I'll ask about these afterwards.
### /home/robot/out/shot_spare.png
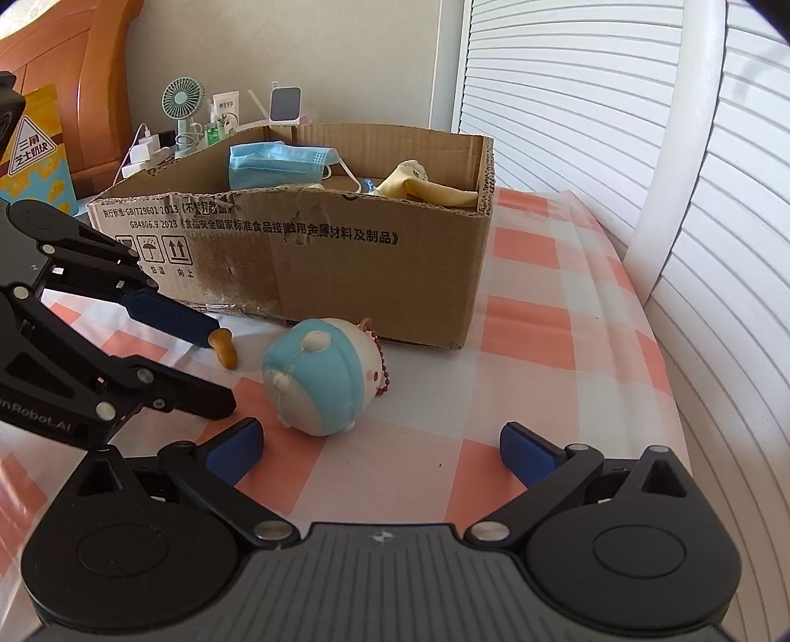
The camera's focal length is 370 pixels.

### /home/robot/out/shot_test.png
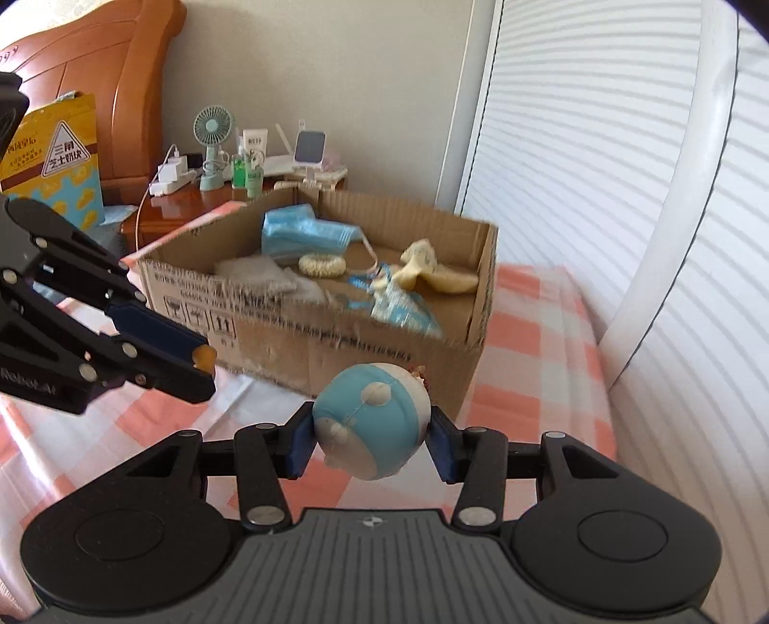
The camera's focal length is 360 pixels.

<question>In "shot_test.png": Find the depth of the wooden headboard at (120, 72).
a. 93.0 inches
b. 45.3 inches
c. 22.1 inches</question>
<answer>c. 22.1 inches</answer>
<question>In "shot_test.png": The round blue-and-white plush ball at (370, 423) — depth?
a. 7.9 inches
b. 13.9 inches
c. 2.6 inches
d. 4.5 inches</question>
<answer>d. 4.5 inches</answer>
